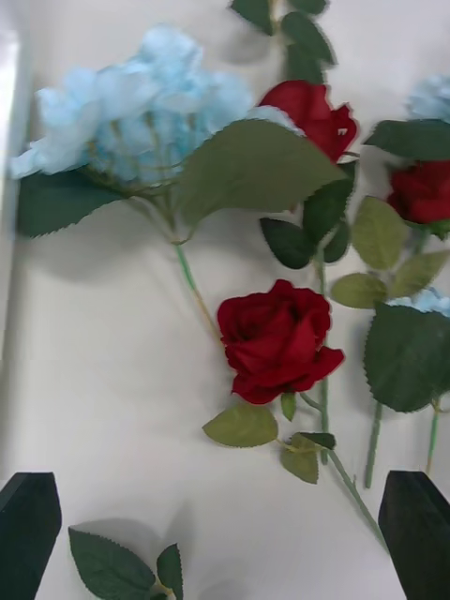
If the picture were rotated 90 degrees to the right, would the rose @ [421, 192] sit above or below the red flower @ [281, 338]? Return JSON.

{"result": "below"}

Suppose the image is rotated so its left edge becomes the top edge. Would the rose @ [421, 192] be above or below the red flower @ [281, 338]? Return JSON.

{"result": "below"}

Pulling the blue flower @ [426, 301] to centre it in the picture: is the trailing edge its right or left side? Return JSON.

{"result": "right"}

